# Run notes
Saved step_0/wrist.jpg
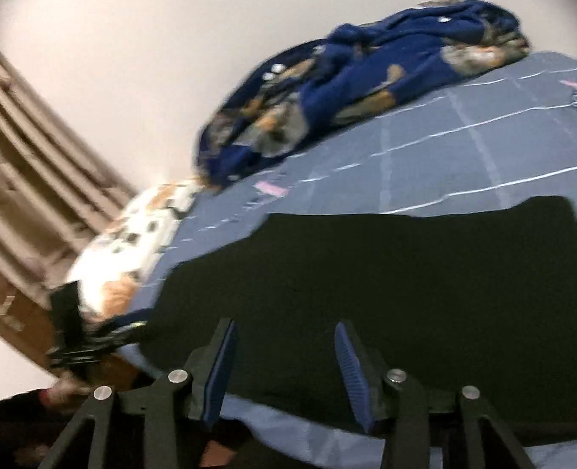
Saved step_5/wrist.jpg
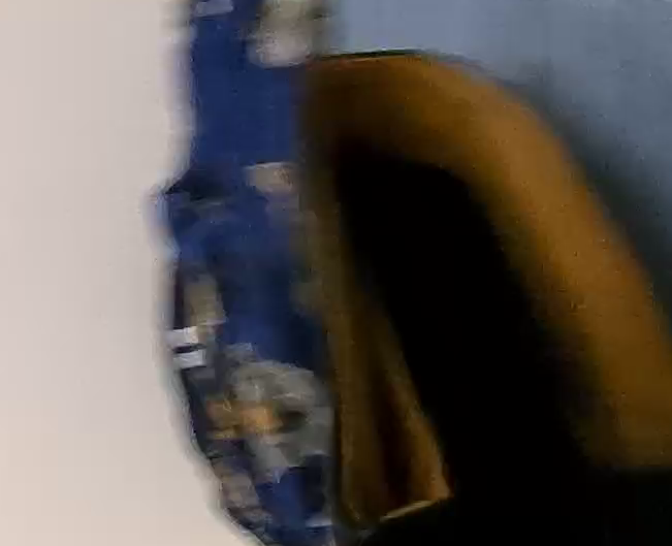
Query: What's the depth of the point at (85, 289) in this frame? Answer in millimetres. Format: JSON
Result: {"answer_mm": 787}
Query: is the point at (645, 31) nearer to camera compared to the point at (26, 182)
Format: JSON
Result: {"answer": true}
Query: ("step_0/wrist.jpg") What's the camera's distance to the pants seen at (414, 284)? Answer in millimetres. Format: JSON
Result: {"answer_mm": 176}
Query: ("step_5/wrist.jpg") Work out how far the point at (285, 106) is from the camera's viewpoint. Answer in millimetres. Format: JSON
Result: {"answer_mm": 512}
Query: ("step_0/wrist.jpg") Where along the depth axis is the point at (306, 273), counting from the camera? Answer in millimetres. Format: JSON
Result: {"answer_mm": 257}
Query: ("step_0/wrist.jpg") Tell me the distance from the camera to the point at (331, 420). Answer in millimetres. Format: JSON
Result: {"answer_mm": 144}
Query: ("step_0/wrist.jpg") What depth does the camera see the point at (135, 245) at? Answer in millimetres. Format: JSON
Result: {"answer_mm": 734}
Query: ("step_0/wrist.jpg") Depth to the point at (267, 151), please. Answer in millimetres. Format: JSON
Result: {"answer_mm": 496}
